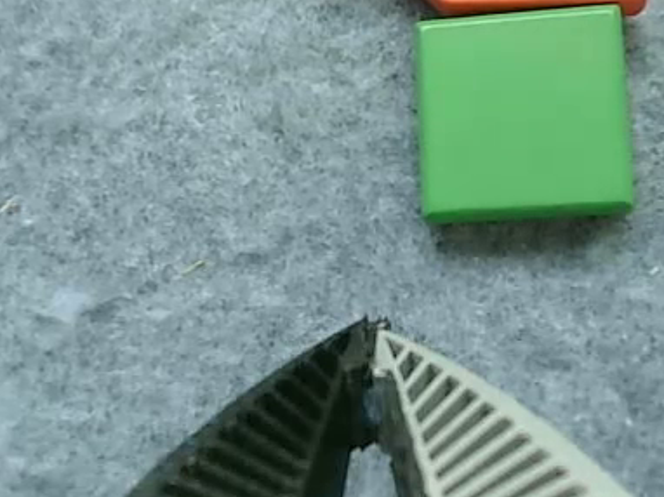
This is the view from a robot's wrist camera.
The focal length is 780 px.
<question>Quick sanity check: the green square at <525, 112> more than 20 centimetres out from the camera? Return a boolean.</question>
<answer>False</answer>
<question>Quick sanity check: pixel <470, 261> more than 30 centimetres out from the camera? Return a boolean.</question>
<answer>False</answer>
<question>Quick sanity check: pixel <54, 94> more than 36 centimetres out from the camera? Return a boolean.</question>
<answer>False</answer>
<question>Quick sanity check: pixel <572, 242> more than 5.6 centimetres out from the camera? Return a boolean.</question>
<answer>True</answer>
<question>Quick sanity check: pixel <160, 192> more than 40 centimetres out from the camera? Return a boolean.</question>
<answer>False</answer>
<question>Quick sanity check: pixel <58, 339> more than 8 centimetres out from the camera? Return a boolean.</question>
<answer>True</answer>
